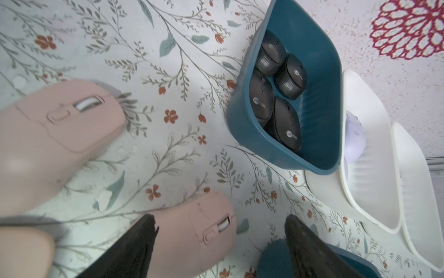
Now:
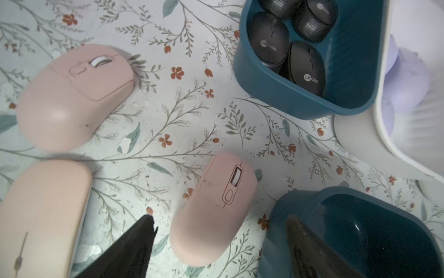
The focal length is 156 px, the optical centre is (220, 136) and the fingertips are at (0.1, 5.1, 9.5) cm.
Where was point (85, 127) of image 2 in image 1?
[56, 183]
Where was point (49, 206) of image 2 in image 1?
out of view
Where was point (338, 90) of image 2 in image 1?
[310, 146]
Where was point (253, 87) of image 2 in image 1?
[243, 136]
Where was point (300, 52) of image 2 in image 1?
[282, 109]
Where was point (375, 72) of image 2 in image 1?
[339, 139]
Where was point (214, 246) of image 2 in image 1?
out of view
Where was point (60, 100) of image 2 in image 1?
[27, 153]
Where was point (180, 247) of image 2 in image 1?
out of view
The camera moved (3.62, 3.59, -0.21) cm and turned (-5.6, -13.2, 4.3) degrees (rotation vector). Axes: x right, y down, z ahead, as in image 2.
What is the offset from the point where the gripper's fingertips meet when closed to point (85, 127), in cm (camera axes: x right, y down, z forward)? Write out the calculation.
Same point in image 1: (56, 183)
Lens distortion: small, but non-square pixels can throw off triangulation
Depth ≈ 14.6 cm
Right of the camera = (x - centre x) × depth / focal length = (85 - 220) × 14.6 / 156 = -12.6 cm
Down from the camera = (y - centre y) × depth / focal length = (127 - 136) × 14.6 / 156 = -0.8 cm
Offset = (right, down, depth) - fingertips = (-12.6, -0.8, 14.6) - (0.1, 5.1, 9.5) = (-12.7, -5.9, 5.1) cm
Between the fingers? no
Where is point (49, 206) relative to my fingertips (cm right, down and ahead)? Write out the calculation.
Same point in image 1: out of view, so can't triangulate
Depth ≈ 12.7 cm
Right of the camera ≈ -14.0 cm
Down from the camera ≈ 5.3 cm
Offset = (right, down, depth) - fingertips = (-14.0, 5.3, 12.7) - (0.1, 5.1, 9.5) = (-14.1, 0.2, 3.2) cm
Between the fingers? no
